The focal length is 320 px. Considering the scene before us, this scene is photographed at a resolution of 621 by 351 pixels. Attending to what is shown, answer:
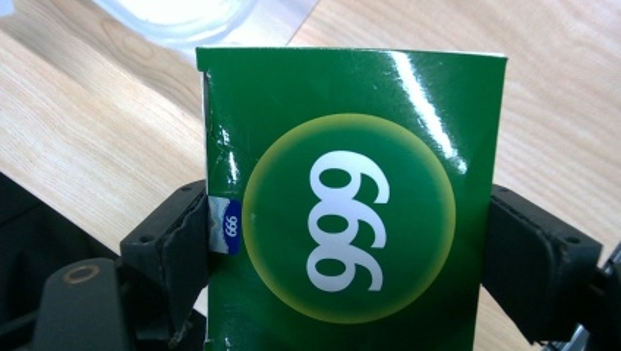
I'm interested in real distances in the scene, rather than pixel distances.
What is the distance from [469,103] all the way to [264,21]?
0.189m

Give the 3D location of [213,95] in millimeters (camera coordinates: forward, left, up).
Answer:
(78, 24, 20)

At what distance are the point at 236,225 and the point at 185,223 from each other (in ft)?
0.046

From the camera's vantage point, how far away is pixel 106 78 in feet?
0.746

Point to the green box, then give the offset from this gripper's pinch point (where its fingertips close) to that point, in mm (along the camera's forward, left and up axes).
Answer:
(352, 212), offset (-32, -2, -3)

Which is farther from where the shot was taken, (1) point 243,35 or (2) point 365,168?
(1) point 243,35

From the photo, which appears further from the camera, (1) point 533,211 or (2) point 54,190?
(2) point 54,190

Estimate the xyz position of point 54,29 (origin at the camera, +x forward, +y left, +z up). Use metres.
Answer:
(0.228, 0.184, 0.105)

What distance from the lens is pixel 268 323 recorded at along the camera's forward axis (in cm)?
8.7

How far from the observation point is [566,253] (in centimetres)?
6.1

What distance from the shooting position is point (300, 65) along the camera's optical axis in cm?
7.6

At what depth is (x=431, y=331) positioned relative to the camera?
3.35 inches

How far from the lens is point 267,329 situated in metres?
0.087

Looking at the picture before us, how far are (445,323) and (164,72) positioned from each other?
230mm

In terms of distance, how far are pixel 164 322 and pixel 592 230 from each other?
0.915 feet

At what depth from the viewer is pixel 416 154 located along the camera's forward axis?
78 mm

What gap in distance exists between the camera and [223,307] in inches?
3.40

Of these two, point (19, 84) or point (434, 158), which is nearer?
point (434, 158)
